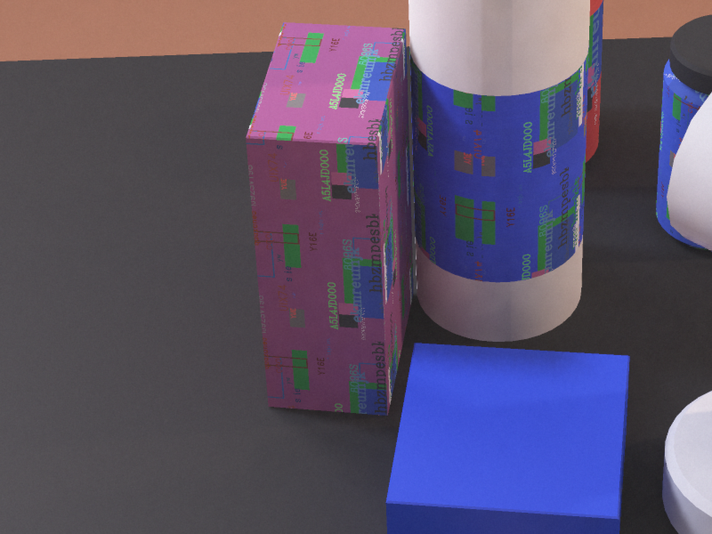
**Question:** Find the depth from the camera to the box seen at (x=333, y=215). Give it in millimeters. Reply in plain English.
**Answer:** Judging by eye, the box seen at (x=333, y=215) is 1072 millimetres from the camera.

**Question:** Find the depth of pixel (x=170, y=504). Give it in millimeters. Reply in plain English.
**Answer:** Judging by eye, pixel (x=170, y=504) is 1105 millimetres from the camera.

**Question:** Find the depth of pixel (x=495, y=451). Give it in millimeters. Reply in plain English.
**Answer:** Judging by eye, pixel (x=495, y=451) is 1047 millimetres from the camera.

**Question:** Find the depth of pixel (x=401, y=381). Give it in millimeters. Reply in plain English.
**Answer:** Judging by eye, pixel (x=401, y=381) is 1168 millimetres from the camera.

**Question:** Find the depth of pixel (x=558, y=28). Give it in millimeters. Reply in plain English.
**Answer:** Judging by eye, pixel (x=558, y=28) is 1078 millimetres from the camera.

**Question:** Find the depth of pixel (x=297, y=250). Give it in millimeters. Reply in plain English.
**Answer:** Judging by eye, pixel (x=297, y=250) is 1089 millimetres from the camera.

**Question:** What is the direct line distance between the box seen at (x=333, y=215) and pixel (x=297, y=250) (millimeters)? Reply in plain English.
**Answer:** Straight-line distance, the box seen at (x=333, y=215) to pixel (x=297, y=250): 29 millimetres.

